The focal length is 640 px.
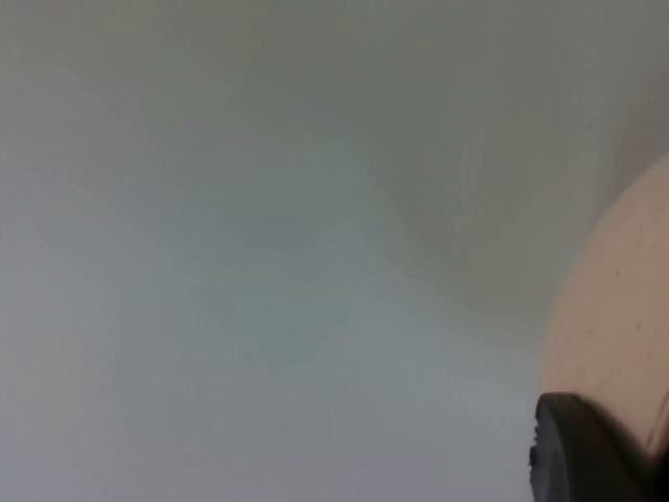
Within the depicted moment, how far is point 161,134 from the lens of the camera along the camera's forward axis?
0.219 metres

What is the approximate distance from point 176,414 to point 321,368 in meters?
0.059

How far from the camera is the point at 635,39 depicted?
0.704 feet

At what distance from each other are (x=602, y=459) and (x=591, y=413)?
0.055 ft

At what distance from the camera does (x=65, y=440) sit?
0.249 metres

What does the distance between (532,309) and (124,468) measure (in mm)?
169

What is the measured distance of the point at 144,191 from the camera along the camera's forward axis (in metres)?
0.224

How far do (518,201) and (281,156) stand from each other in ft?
0.281

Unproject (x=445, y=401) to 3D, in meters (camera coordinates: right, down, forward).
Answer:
(0.042, 0.054, 0.250)

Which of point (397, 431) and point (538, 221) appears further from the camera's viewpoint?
point (397, 431)

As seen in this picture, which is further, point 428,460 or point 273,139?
point 428,460

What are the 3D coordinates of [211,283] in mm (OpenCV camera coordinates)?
(-46, 8, 234)

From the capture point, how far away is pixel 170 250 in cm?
23.0

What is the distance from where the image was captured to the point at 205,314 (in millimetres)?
237

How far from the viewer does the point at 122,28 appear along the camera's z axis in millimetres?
210

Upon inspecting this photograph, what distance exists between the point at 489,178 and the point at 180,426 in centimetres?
14.9

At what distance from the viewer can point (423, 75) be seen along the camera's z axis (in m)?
0.217

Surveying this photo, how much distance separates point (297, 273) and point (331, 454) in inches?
2.99

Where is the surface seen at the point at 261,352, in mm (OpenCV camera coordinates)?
(-29, 34, 242)

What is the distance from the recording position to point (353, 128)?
22.1 centimetres
